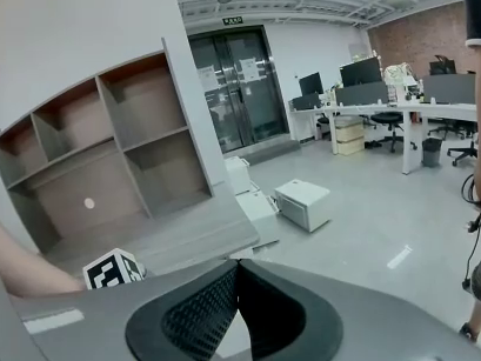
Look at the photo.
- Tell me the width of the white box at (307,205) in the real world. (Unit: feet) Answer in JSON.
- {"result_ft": 1.1}
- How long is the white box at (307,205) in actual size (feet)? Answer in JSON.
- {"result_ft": 1.6}
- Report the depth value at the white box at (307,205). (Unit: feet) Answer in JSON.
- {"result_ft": 4.0}
